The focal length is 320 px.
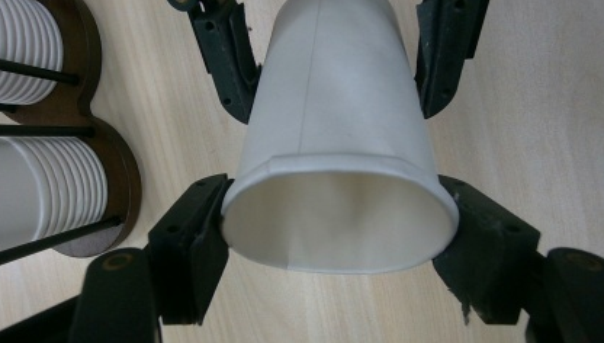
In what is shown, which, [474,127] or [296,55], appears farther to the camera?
[474,127]

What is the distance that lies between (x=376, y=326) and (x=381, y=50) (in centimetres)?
17.3

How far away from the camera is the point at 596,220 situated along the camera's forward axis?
163 millimetres

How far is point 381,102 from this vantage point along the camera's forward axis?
0.229 ft

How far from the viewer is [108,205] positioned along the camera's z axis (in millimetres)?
220

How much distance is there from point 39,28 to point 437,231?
263mm

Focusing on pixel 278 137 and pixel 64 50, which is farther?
pixel 64 50

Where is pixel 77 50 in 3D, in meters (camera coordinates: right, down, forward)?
(-0.154, -0.084, 0.214)

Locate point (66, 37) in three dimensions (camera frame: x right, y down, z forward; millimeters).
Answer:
(-163, -93, 215)

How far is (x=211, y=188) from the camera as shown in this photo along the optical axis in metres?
0.082

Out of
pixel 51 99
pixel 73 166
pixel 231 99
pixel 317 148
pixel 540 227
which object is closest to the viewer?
pixel 317 148

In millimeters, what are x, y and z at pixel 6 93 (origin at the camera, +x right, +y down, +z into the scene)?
(-192, -50, 203)

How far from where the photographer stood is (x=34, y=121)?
230 mm

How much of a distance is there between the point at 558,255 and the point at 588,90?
0.481ft

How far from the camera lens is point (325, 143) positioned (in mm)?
62

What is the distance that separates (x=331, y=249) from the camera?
8.4 cm

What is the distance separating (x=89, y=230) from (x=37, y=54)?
11.8 centimetres

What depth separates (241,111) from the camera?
4.77 inches

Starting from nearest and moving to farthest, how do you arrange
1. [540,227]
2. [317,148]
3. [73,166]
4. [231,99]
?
[317,148], [231,99], [540,227], [73,166]

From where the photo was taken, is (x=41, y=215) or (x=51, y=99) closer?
(x=41, y=215)

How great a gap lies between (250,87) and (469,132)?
0.407 feet

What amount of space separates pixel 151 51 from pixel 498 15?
21.1cm

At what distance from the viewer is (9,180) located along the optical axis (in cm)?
16.5
